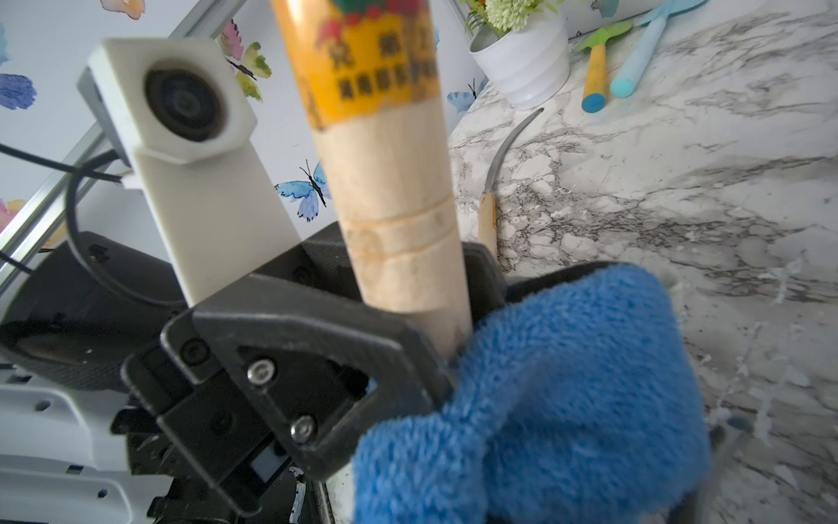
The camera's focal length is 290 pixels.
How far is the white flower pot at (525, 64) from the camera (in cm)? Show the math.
Physical size ~ 11.5 cm
Edges: (484, 72), (567, 52)
Size in pixels = sqrt((567 - 484)**2 + (72 - 52)**2) = 85 px
Depth = focal length * physical size / size in pixels = 290 * 11.5 / 85 = 39.2 cm
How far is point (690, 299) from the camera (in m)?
0.21
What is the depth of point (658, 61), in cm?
33.9
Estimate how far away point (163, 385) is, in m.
0.09
